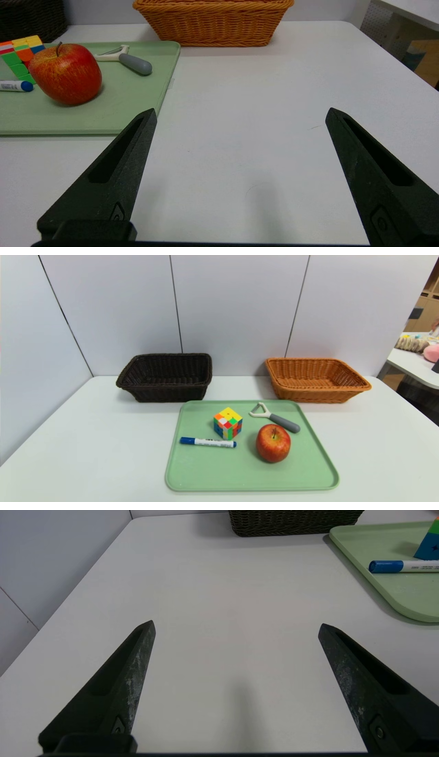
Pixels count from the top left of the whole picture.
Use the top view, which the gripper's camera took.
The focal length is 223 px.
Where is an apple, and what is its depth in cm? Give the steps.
Pixel: (64, 73)
Opposite edges: (42, 89), (94, 58)
Size in pixels = sqrt((94 - 42)^2 + (89 - 58)^2) = 61 px
Real size ≈ 7.3 cm
Distance = focal length * real size / size in pixels = 223 * 7.3 / 61 = 26.7 cm
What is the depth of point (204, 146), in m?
0.25
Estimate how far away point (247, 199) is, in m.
0.20
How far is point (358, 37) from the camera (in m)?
0.48
